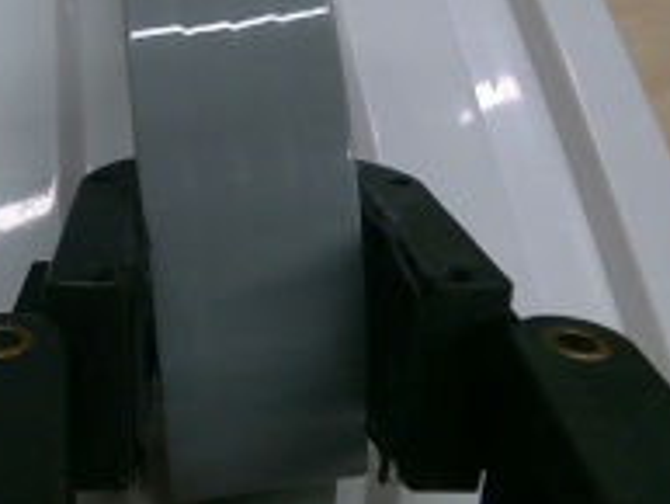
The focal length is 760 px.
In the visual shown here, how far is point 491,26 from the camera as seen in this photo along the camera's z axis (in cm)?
15.8

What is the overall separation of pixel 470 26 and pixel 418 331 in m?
0.097

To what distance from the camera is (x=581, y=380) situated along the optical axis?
72 millimetres

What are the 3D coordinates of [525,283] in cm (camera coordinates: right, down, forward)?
(3.1, 0.5, 13.8)

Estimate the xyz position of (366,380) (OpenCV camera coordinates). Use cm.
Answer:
(0.3, 1.4, 8.8)

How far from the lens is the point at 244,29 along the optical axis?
3.11 inches

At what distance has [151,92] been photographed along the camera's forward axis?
3.02 inches

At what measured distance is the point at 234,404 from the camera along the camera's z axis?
0.084 meters

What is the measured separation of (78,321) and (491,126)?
0.099 m

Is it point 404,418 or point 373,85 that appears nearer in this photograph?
point 404,418

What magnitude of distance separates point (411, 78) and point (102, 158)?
0.060 m

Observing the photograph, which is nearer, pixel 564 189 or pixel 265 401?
pixel 265 401

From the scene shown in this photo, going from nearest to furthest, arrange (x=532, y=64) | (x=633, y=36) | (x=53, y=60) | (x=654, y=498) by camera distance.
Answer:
(x=654, y=498) → (x=53, y=60) → (x=532, y=64) → (x=633, y=36)

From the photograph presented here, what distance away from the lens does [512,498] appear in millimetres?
76

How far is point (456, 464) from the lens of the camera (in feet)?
0.275

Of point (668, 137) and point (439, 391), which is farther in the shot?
point (668, 137)

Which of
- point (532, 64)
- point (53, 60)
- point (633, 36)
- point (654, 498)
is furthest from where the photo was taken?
point (633, 36)

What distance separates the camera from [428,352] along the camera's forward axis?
0.079m

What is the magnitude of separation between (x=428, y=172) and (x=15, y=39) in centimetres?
7.9

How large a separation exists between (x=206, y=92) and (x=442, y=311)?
0.032m

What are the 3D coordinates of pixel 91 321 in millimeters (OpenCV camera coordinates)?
(-23, 7, 71)

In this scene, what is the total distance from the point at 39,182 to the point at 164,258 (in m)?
0.053

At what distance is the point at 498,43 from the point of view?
0.157 meters
